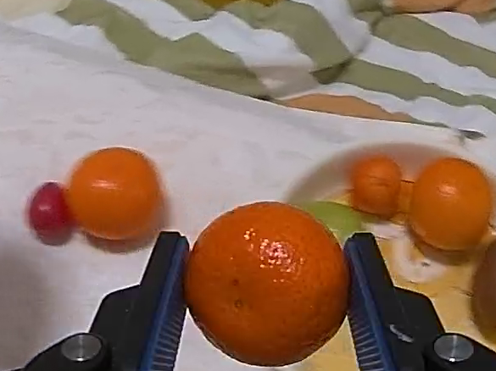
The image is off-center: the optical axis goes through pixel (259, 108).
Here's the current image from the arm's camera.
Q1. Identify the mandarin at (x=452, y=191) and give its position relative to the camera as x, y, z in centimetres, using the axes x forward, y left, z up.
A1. (29.6, -11.4, -4.4)

